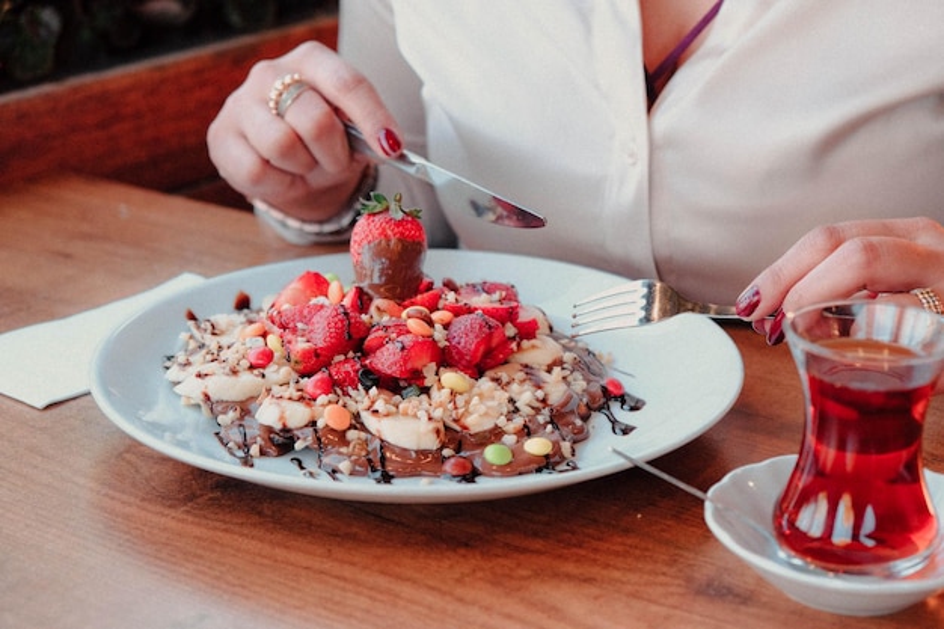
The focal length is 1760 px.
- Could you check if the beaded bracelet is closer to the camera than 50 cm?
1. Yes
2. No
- 2. No
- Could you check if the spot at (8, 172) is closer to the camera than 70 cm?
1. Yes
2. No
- 2. No
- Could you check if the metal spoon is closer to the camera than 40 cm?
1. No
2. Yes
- 1. No
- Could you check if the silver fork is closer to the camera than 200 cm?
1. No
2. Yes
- 2. Yes
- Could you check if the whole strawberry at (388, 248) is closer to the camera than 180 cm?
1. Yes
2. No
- 1. Yes
